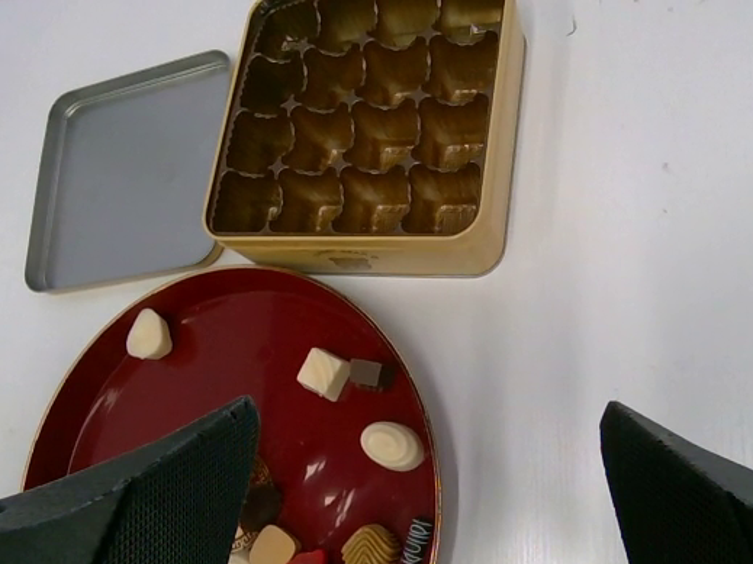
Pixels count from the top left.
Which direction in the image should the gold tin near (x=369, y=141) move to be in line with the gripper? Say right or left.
right
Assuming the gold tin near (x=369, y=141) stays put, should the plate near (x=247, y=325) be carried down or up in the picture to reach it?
up
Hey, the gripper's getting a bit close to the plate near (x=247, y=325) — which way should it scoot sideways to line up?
left
